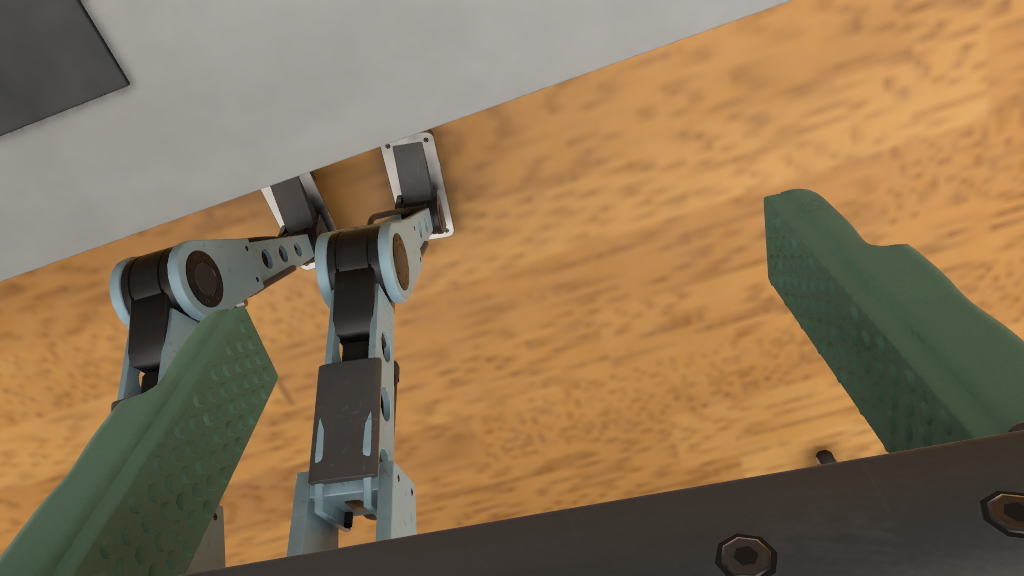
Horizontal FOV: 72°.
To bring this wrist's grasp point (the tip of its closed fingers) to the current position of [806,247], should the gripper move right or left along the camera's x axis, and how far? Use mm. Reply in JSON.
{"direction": "right", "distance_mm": 52}

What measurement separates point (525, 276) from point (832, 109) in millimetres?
604

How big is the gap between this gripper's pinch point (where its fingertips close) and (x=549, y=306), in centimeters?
122.2

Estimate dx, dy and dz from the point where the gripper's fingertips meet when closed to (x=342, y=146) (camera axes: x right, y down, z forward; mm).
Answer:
(-73, -63, 159)

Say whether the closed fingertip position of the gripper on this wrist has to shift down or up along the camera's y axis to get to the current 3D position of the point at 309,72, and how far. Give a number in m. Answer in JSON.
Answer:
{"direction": "up", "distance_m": 0.091}

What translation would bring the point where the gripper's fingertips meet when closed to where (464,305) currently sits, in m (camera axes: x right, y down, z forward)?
(-0.091, 0.033, 1.216)

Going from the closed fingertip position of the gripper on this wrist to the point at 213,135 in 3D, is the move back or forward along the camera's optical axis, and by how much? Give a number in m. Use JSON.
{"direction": "forward", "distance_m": 0.156}

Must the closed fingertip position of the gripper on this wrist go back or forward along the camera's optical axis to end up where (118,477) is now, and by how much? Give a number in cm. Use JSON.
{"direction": "back", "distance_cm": 4.4}

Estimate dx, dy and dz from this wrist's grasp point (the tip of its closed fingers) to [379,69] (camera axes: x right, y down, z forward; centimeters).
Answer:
(-5.4, -9.2, 14.3)

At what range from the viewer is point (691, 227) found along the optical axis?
4.243ft

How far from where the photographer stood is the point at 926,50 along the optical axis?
45.10 inches

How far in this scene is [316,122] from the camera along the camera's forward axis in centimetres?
30.6

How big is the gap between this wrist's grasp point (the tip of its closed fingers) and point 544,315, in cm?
123.1

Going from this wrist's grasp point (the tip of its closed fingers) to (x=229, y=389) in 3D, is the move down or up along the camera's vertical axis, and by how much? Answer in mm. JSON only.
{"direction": "down", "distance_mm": 19}

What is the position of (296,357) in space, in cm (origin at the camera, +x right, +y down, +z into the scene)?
(-43.5, 14.0, 142.4)

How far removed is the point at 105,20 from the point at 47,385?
4.733 ft

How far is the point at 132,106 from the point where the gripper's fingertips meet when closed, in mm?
233

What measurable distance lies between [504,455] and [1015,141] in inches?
44.62

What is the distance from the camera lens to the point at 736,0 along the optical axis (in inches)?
11.18

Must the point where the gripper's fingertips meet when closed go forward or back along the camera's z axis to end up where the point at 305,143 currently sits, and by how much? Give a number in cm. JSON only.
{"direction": "forward", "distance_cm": 15.8}
